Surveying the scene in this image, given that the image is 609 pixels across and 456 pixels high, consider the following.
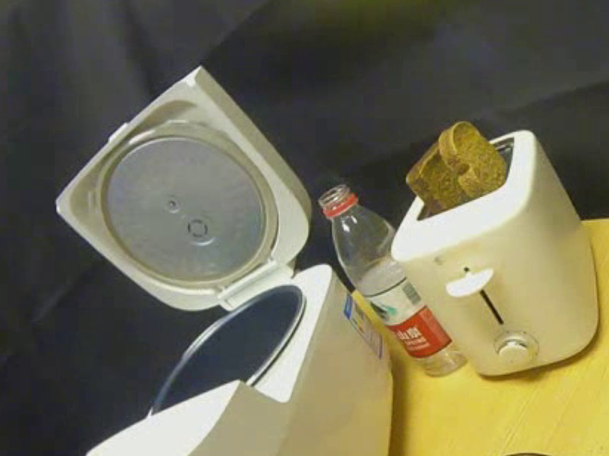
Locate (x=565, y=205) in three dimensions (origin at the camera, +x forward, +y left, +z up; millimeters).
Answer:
(407, -243, 33)

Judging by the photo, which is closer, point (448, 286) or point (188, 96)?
point (448, 286)

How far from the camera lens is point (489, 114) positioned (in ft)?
1.874

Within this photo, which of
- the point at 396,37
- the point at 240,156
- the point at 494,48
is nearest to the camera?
the point at 240,156

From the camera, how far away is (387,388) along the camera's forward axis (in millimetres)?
376

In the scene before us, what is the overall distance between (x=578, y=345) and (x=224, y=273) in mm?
370

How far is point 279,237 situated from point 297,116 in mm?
383

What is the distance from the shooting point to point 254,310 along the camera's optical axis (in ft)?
1.531

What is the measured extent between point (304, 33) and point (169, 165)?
0.357 metres

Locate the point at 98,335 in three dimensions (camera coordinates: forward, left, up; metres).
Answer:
(1.084, 0.531, -0.252)

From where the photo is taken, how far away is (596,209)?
0.533 metres

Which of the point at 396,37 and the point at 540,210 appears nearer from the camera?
the point at 540,210

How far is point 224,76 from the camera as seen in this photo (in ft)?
2.684

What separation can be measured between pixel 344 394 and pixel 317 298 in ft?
0.311

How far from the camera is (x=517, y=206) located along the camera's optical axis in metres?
0.302

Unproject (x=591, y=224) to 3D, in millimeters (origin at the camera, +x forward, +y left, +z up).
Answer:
(503, -341, 17)

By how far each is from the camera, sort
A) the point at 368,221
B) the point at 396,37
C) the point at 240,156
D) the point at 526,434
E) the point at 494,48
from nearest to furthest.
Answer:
the point at 526,434, the point at 368,221, the point at 240,156, the point at 494,48, the point at 396,37

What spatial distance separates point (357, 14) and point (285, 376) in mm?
549

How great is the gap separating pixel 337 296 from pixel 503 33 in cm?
39.9

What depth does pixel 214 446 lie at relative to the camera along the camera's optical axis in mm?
211

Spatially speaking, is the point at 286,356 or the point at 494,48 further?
the point at 494,48

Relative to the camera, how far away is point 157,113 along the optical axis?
426mm

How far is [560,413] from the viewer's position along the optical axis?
0.295 m
